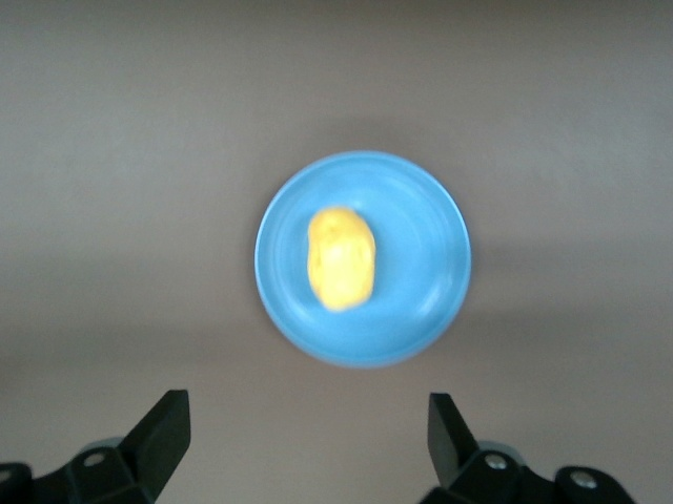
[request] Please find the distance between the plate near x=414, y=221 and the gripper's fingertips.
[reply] The plate near x=414, y=221 is located 256 mm from the end effector's fingertips.
